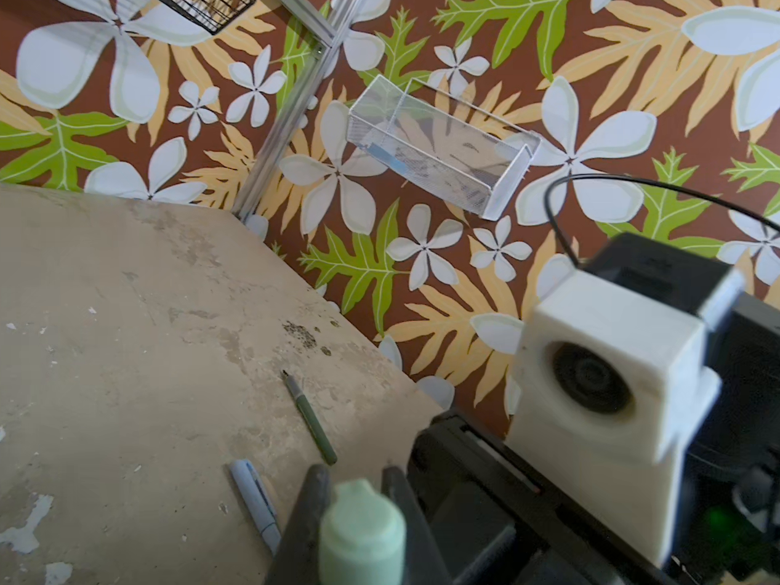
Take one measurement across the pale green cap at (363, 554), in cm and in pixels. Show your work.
Physical span ≈ 1.3 cm
Opposite edges: (317, 554), (404, 554)
Span in pixels = 404 - 317 = 87 px
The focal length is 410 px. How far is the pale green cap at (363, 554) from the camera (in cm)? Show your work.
Depth = focal length * physical span / span in pixels = 410 * 1.3 / 87 = 6.1 cm
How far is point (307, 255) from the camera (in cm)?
87.7
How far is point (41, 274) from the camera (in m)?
0.410
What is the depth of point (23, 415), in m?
0.291
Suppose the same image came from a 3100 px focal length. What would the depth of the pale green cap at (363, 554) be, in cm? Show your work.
Depth = focal length * physical span / span in pixels = 3100 * 1.3 / 87 = 46.3 cm
